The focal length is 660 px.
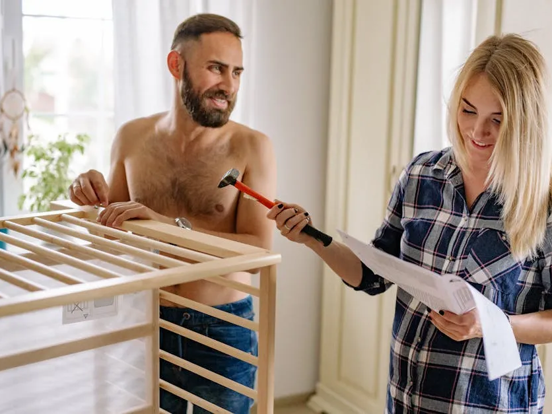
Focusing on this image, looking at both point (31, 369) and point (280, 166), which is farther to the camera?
point (280, 166)

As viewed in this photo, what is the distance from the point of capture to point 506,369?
106cm

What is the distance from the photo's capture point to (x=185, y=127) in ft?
6.02

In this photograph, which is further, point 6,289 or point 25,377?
point 6,289

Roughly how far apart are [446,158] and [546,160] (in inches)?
8.1

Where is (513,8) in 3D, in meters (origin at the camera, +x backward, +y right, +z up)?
(-1.94, 0.69, 0.58)

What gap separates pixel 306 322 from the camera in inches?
112

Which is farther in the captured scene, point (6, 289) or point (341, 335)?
point (341, 335)

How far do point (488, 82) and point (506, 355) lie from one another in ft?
1.59

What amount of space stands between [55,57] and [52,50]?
3 cm

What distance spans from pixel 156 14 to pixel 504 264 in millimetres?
1637

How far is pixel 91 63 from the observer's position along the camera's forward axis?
2.60 metres

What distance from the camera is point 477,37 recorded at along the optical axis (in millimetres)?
2087

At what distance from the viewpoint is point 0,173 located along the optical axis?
8.21 feet

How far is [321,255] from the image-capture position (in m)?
1.41

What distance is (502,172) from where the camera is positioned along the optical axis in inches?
47.1

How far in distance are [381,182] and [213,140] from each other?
0.87 meters

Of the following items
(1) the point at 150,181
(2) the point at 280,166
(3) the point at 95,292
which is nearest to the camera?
(3) the point at 95,292

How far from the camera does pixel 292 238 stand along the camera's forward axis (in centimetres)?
135

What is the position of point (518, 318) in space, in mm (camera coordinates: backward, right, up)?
(-1204, 440, -202)

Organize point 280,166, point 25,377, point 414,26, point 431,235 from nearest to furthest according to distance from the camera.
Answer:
point 25,377 → point 431,235 → point 414,26 → point 280,166

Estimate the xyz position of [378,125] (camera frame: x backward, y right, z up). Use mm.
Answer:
(-2477, 383, 305)

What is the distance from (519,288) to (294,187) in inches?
60.6
